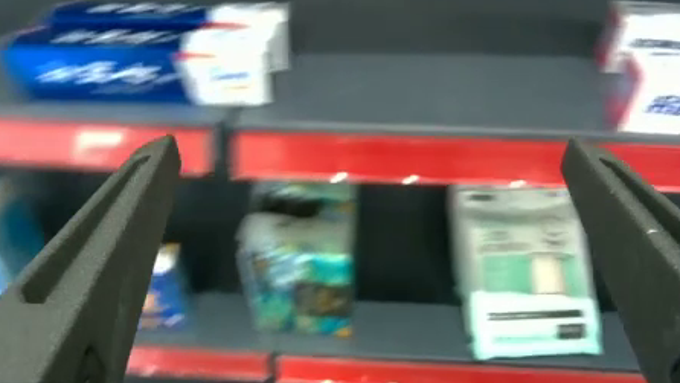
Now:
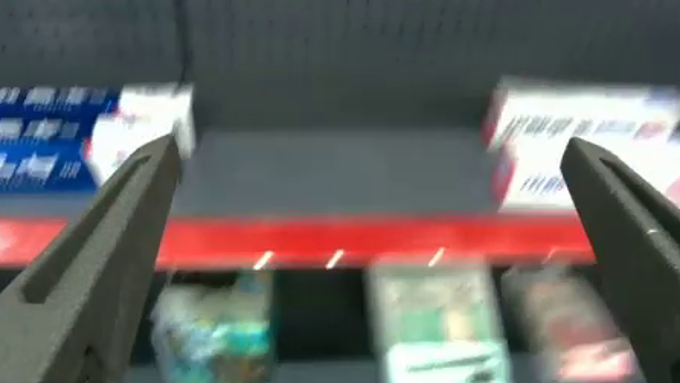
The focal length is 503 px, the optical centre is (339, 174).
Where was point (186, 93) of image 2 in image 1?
[282, 10]
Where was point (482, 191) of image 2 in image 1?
[593, 113]
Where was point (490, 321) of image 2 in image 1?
[584, 273]
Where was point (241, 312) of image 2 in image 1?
[324, 241]
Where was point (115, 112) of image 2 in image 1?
[210, 23]
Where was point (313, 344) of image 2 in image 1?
[392, 284]
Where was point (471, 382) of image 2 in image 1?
[560, 335]
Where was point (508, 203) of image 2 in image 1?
[628, 125]
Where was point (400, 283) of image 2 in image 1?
[487, 227]
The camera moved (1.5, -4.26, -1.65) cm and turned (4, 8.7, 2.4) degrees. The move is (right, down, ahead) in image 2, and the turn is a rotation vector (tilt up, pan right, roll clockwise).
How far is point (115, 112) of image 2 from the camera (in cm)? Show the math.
In image 1: (210, 23)
Lens distortion: small
Without the rotation = (210, 23) rotated by (-4, -8.7, -2.4) degrees = (122, 61)
Parallax in y = 61 − 112 = -51 px
Pixels from centre = 61 − 174 = -113 px
Depth = (focal length × move down − pixels from centre × move ahead) / parallax = (503 × (-4.26) − (-113) × (-1.65)) / (-51) = (-2142.78 − 186.45) / (-51) = -2329.23 / (-51) = 45.7 cm
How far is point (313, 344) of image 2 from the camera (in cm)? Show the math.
In image 1: (392, 284)
Lens distortion: small
Without the rotation = (392, 284) rotated by (-4, -8.7, -2.4) degrees = (321, 320)
Parallax in y = 320 − 344 = -24 px
Pixels from centre = 320 − 174 = 146 px
Depth = (focal length × move down − pixels from centre × move ahead) / parallax = (503 × (-4.26) − 146 × (-1.65)) / (-24) = (-2142.78 − (-240.9)) / (-24) = -1901.88 / (-24) = 79.2 cm
